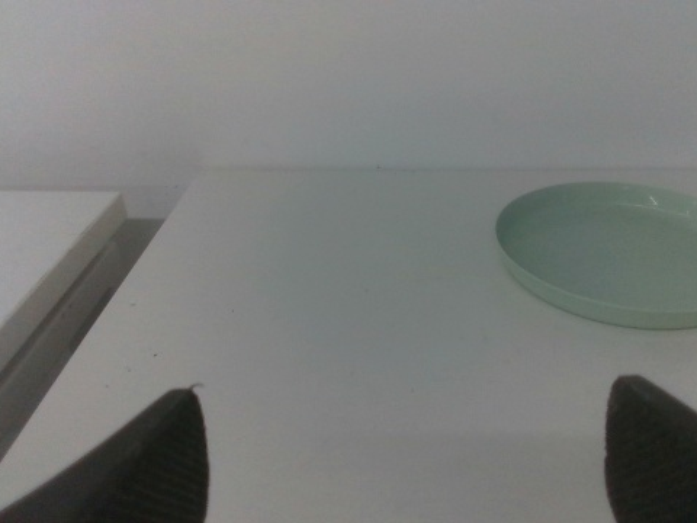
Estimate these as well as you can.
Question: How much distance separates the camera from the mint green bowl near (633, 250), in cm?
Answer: About 47.1 cm.

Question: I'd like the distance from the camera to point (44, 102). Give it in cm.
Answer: Maybe 61.4 cm.

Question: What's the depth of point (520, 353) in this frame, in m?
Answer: Depth: 0.380 m.

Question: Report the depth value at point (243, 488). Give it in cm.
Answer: Roughly 30.7 cm.

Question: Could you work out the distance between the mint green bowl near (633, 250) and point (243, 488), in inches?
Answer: Somewhere around 12.8 in.

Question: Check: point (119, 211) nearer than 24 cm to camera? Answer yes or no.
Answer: no

